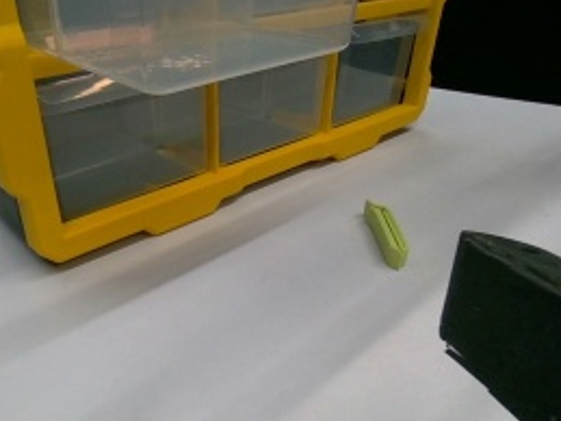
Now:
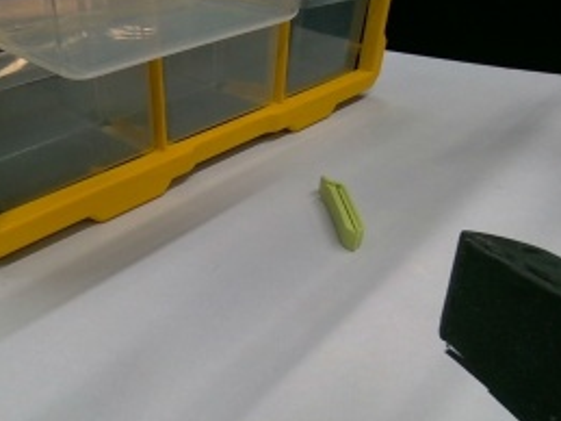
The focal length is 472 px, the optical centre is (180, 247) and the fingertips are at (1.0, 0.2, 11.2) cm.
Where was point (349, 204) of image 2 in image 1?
[393, 226]
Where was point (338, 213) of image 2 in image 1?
[383, 234]
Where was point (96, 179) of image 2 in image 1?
[152, 195]
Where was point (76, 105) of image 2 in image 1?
[135, 130]
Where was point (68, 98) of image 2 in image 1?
[128, 124]
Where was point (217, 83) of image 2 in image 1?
[266, 114]
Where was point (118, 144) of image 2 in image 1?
[172, 165]
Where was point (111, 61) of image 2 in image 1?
[186, 81]
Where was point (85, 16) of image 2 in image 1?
[159, 46]
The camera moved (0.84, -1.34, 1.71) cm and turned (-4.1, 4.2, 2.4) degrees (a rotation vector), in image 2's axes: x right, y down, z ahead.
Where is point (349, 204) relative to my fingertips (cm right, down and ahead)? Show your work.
Match in image 1: (393, 226)
Lens distortion: small
With the camera's turn undone = (393, 226) rotated by (4.1, -4.2, -2.4) degrees = (352, 185)
Disparity in y = 185 - 204 = -19 px
Pixels from centre = 185 - 247 = -62 px
Depth = (focal length * move down - pixels from centre * move ahead) / disparity = (472 * (-1.34) - (-62) * 1.71) / (-19) = (-632.48 - (-106.02)) / (-19) = -526.46 / (-19) = 27.7 cm
Right of the camera = (x - centre x) * depth / focal length = (349 - 180) * 27.7 / 472 = 9.9 cm
Down from the camera = (y - centre y) * depth / focal length = (204 - 247) * 27.7 / 472 = -2.5 cm
From the fingertips = (right, down, depth) - fingertips = (9.9, -2.5, 27.7) - (1.0, 0.2, 11.2) = (8.9, -2.7, 16.5) cm
Is that point where the fingertips would close? no
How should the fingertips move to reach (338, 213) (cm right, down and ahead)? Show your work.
Match in image 1: (383, 234)
Lens distortion: small
With the camera's turn undone = (383, 234) rotated by (4.1, -4.2, -2.4) degrees = (343, 193)
Disparity in y = 193 - 213 = -20 px
Pixels from centre = 193 - 247 = -54 px
Depth = (focal length * move down - pixels from centre * move ahead) / disparity = (472 * (-1.34) - (-54) * 1.71) / (-20) = (-632.48 - (-92.34)) / (-20) = -540.14 / (-20) = 27.0 cm
Right of the camera = (x - centre x) * depth / focal length = (338 - 180) * 27.0 / 472 = 9.0 cm
Down from the camera = (y - centre y) * depth / focal length = (213 - 247) * 27.0 / 472 = -1.9 cm
From the fingertips = (right, down, depth) - fingertips = (9.0, -1.9, 27.0) - (1.0, 0.2, 11.2) = (8.0, -2.1, 15.8) cm
Is that point where the fingertips would close? no
